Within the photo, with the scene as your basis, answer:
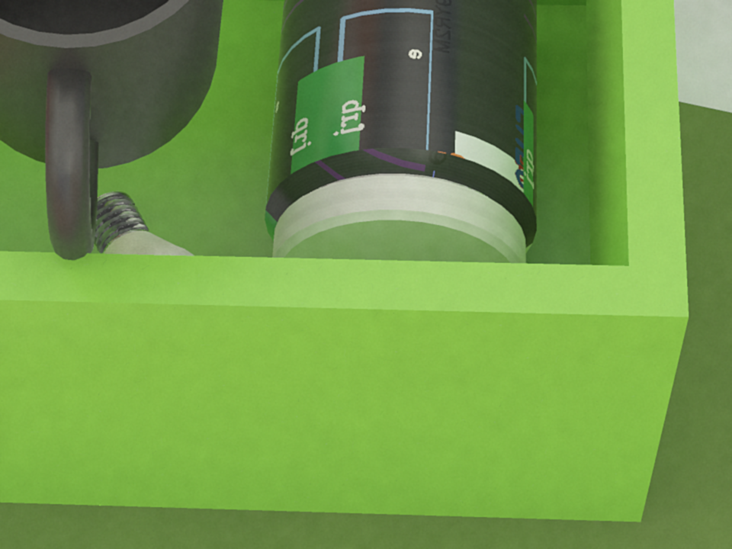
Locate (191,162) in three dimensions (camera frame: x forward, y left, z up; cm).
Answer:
(60.6, 5.6, 3.6)

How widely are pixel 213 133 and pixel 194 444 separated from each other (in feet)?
0.451

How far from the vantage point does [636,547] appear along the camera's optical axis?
0.536m

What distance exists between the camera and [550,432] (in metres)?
0.493

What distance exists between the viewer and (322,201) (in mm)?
514

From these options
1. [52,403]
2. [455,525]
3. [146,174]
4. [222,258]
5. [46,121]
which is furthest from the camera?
[146,174]

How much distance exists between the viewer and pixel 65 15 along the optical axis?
51.5 cm

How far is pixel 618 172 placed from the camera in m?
0.484

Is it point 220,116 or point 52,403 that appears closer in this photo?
point 52,403

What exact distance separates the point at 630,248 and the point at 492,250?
0.074 m

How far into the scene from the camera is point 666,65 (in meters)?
0.475

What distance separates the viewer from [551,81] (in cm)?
61.8

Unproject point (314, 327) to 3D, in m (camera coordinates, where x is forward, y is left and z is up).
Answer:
(0.450, 0.012, -0.013)

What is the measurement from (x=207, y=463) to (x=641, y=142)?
15.2 centimetres

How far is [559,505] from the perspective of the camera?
533 millimetres

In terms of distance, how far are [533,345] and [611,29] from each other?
0.109 metres

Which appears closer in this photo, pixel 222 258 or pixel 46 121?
pixel 46 121
